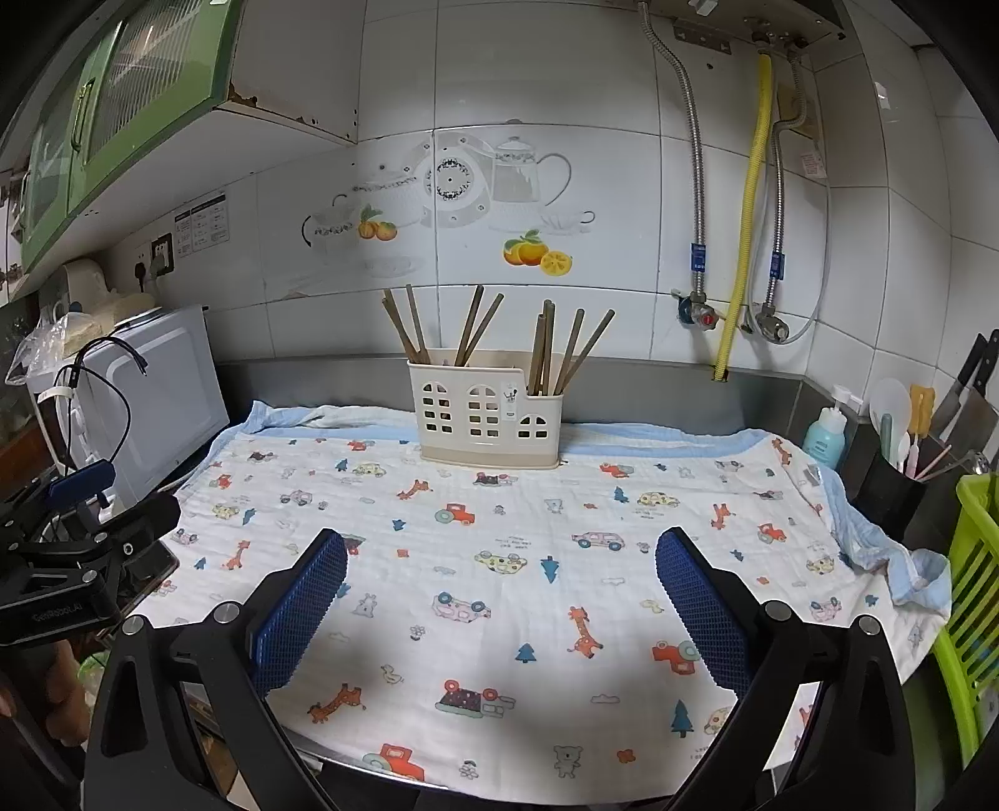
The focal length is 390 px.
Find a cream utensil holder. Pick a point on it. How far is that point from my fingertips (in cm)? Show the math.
Where the fingertips would meet: pixel (501, 530), depth ≈ 12.9 cm
Cream utensil holder: pixel (486, 415), depth ≈ 48.1 cm
Ahead = object depth - fingertip depth = 48.1 - 12.9 = 35.2 cm
Right of the fingertips ≈ -1.7 cm
Down from the fingertips ≈ -4.7 cm
Straight-line distance = √(ahead² + right² + down²) = √(35.2² + (-1.7)² + (-4.7)²) = 35.6 cm
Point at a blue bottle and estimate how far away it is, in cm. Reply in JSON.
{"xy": [826, 434], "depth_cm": 40.5}
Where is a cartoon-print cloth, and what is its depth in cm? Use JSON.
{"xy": [500, 562], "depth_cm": 36.6}
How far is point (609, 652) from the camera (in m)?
0.269
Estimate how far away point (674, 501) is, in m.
0.436
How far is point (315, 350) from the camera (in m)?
0.619
